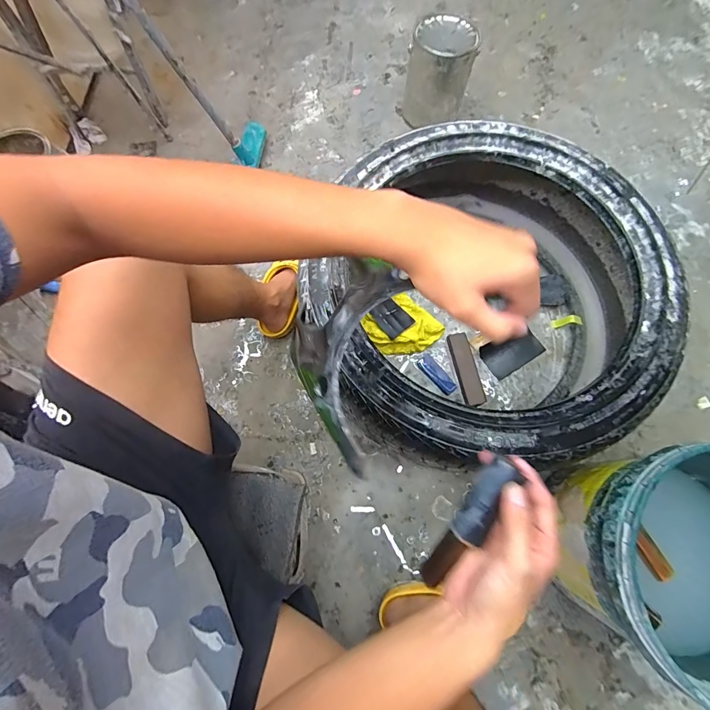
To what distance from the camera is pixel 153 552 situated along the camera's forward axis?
1.003 ft

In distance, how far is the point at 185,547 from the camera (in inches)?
13.78

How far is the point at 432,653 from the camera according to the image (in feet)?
0.936

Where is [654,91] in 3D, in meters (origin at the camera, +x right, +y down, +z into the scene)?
(0.897, -0.789, 1.107)

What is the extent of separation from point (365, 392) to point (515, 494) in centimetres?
29.4

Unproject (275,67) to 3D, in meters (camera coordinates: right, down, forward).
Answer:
(-0.244, -0.887, 1.141)

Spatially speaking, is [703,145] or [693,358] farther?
[703,145]

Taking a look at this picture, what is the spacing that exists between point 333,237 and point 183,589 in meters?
0.332

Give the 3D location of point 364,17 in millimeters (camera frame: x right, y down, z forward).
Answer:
(31, -1138, 1244)

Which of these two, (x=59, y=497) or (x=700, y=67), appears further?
(x=700, y=67)

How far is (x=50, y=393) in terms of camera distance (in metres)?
0.380

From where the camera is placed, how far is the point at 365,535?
73.1 cm

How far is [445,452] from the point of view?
0.557 m

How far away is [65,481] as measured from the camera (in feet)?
0.772

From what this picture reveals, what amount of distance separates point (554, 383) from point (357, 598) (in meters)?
0.601

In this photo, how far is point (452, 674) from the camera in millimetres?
278

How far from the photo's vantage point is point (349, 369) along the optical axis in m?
0.579

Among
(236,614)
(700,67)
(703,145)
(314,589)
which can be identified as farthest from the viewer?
(700,67)

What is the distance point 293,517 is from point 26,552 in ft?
1.156

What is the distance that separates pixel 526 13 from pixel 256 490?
1.654 m

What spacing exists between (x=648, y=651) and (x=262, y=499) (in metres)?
0.505

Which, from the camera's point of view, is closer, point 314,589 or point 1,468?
point 1,468

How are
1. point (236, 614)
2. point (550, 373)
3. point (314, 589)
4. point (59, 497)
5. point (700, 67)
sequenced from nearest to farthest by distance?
point (59, 497) → point (236, 614) → point (314, 589) → point (550, 373) → point (700, 67)
